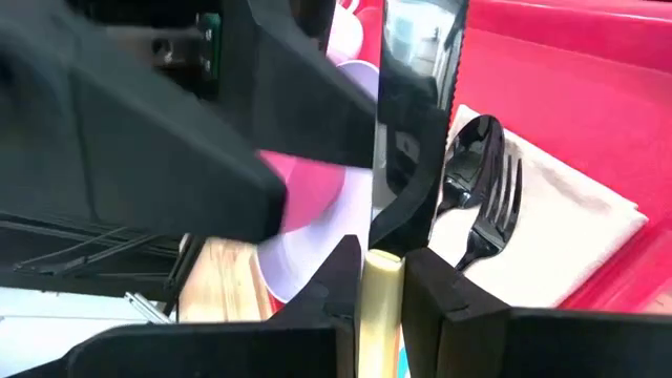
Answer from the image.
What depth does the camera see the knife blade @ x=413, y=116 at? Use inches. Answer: 3.0 in.
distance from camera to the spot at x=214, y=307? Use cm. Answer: 58.5 cm.
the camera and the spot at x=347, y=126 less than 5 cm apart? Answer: Nope.
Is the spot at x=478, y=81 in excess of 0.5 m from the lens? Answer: Nope.
